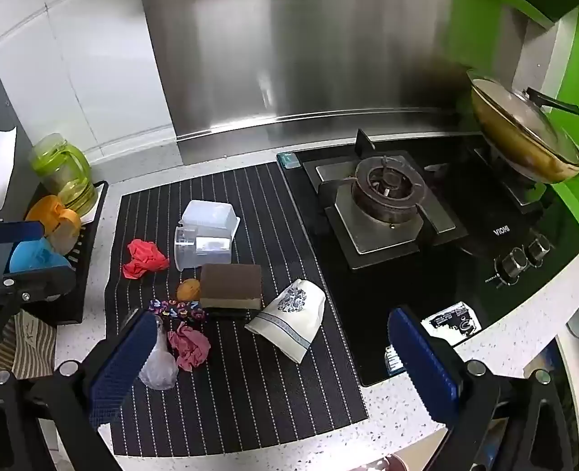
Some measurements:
Estimate the camera's range to pixel column 269, row 404. (Unit: millimetres) No need to be exact.
264 mm

How much distance separates the camera from pixel column 353, row 101? (Unit: millimetres) No need to be exact.
497 mm

How far is pixel column 204, row 33 from where the picture was taken? (Unit: millimetres) No need to be exact.
331 mm

